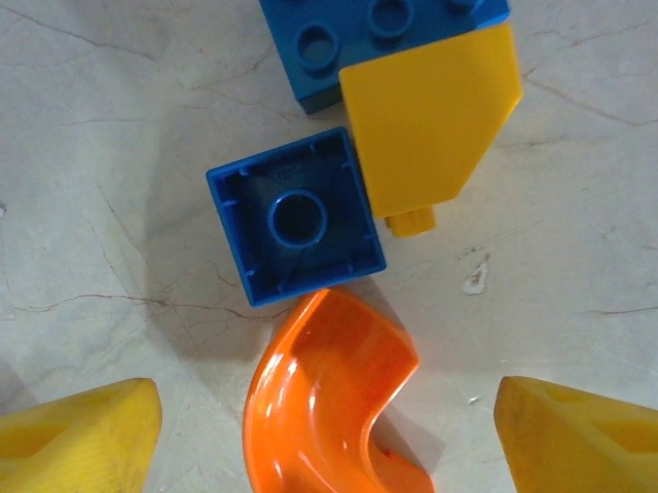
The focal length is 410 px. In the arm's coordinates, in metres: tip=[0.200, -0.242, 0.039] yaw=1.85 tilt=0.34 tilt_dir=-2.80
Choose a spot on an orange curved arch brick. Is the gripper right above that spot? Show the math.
Orange curved arch brick: pixel (336, 362)
Where the gripper would land: (326, 382)
Error right in the image ≈ 0.003 m
Error up in the image ≈ 0.005 m
Image right, in the arm's axes = (cos(yaw), sin(yaw)) = (cos(1.85), sin(1.85)) = (-0.276, 0.961)
Image up, in the arm's axes = (-sin(yaw), cos(yaw)) = (-0.961, -0.276)
Move = error right * image right + error up * image up = 0.003 * (-0.276, 0.961) + 0.005 * (-0.961, -0.276) = (-0.006, 0.002) m
Goal = tip + move = (0.200, -0.242) + (-0.006, 0.002) = (0.194, -0.240) m
Length of the move = sqrt((-0.006)^2 + 0.002^2) = 0.006 m
Lined up (within 0.02 m)? 0.006 < 0.02, so yes
